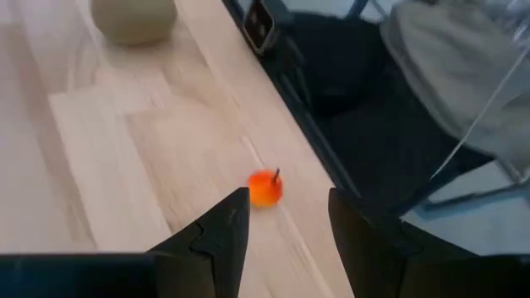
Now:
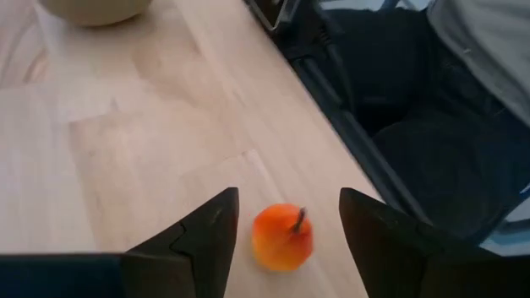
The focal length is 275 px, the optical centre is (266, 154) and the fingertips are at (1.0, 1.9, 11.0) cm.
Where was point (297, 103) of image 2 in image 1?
[274, 107]
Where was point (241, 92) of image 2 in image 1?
[236, 97]
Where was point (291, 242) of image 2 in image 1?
[270, 188]
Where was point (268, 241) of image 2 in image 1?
[258, 190]
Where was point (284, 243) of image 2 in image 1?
[265, 190]
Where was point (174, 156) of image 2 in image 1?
[197, 140]
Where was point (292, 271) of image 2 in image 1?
[270, 208]
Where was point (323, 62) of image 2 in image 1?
[292, 77]
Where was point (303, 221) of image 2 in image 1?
[278, 176]
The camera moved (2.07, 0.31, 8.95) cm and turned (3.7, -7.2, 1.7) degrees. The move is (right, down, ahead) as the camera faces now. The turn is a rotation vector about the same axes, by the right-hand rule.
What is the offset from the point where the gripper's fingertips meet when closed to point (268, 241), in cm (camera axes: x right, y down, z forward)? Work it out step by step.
Match in image 1: (258, 190)
Lens distortion: small
Corrected for the turn = (258, 190) rotated by (-3.7, 7.2, -1.7) degrees = (294, 208)
Disparity in y = 208 - 241 = -33 px
Pixels from centre = 208 - 154 = 54 px
Depth = (focal length * move down - pixels from centre * move ahead) / disparity = (275 * 0.31 - 54 * 8.95) / (-33) = (85.25 - 483.3) / (-33) = -398.05 / (-33) = 12.1 cm
Right of the camera = (x - centre x) * depth / focal length = (268 - 266) * 12.1 / 275 = 0.1 cm
Down from the camera = (y - centre y) * depth / focal length = (241 - 154) * 12.1 / 275 = 3.8 cm
From the fingertips = (right, down, depth) - fingertips = (0.1, 3.8, 12.1) - (1.0, 1.9, 11.0) = (-0.9, 1.9, 1.1) cm
Between the fingers? no
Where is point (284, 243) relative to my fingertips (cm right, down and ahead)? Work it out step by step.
Match in image 1: (265, 190)
Lens distortion: small
Corrected for the turn = (265, 190) rotated by (-3.7, 7.2, -1.7) degrees = (301, 208)
Disparity in y = 208 - 243 = -35 px
Pixels from centre = 208 - 154 = 54 px
Depth = (focal length * move down - pixels from centre * move ahead) / disparity = (275 * 0.31 - 54 * 8.95) / (-35) = (85.25 - 483.3) / (-35) = -398.05 / (-35) = 11.4 cm
Right of the camera = (x - centre x) * depth / focal length = (284 - 266) * 11.4 / 275 = 0.7 cm
Down from the camera = (y - centre y) * depth / focal length = (243 - 154) * 11.4 / 275 = 3.7 cm
From the fingertips = (right, down, depth) - fingertips = (0.7, 3.7, 11.4) - (1.0, 1.9, 11.0) = (-0.3, 1.8, 0.4) cm
Between the fingers? no
